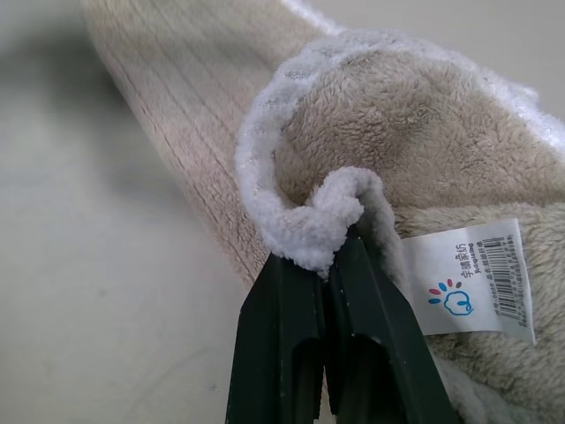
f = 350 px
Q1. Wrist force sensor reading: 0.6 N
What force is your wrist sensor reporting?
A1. 0.6 N

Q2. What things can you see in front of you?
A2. A beige towel with a white tag, a pale surface and dark gripper jaws

Q3. How long would a straight line from the small printed label at [469, 283] to pixel [152, 399] be?
A3. About 10 centimetres apart.

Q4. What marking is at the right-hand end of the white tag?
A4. A barcode

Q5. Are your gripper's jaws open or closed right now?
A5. Nearly closed, pinching fabric

